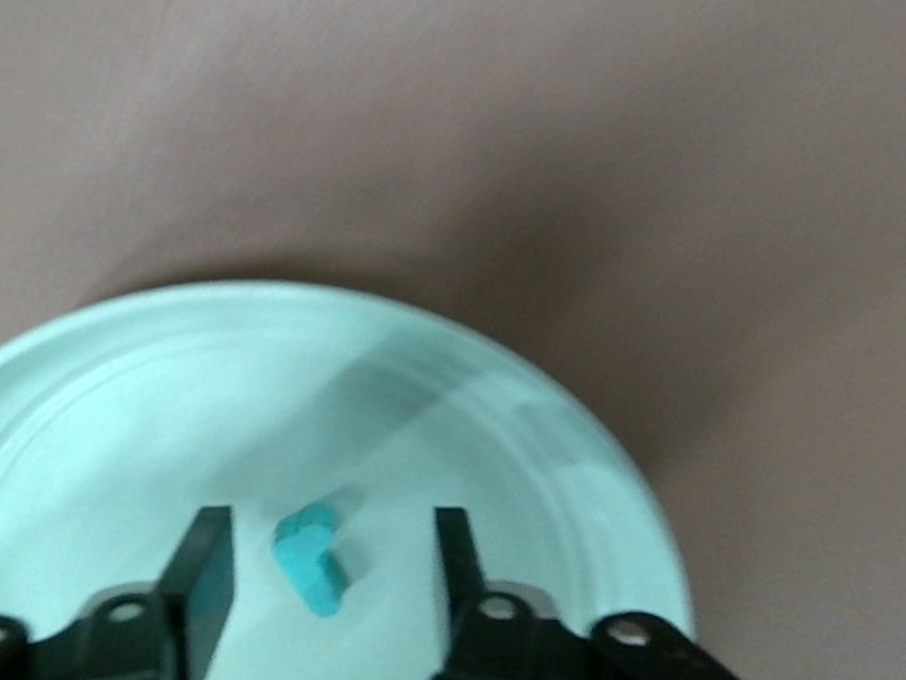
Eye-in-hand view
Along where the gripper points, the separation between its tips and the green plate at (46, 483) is 1.0 centimeters.
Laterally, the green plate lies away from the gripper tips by 6.9 centimeters to the left.
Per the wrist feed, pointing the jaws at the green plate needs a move up.
